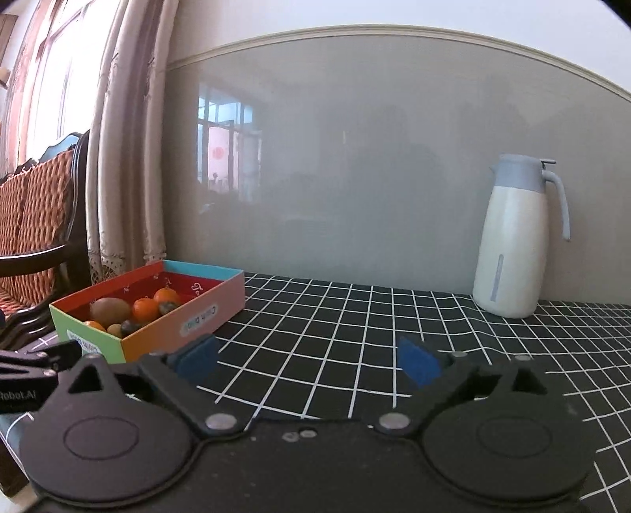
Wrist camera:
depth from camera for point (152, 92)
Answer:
about 54.2 cm
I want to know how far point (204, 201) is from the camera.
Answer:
about 65.9 cm
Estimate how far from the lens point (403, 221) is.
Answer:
about 54.7 cm
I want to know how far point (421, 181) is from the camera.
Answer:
about 52.0 cm
